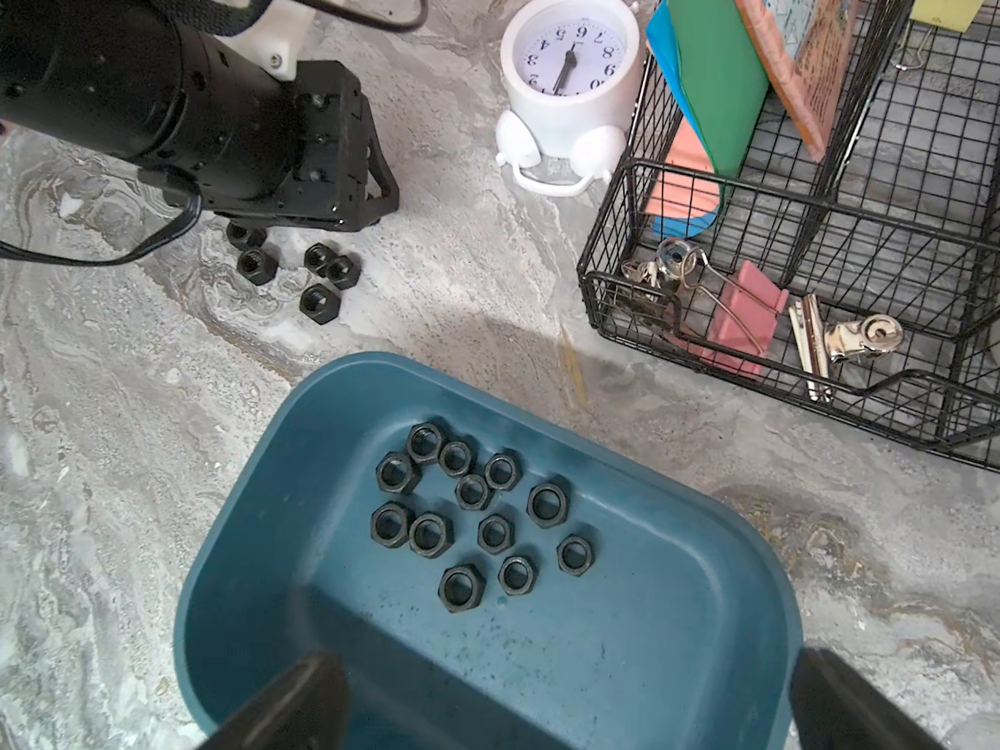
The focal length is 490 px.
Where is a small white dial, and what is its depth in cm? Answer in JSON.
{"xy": [568, 58], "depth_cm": 31.1}
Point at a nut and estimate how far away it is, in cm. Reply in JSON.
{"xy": [461, 582], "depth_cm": 25.9}
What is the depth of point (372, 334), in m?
0.31
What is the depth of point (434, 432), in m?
0.27
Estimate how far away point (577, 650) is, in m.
0.25
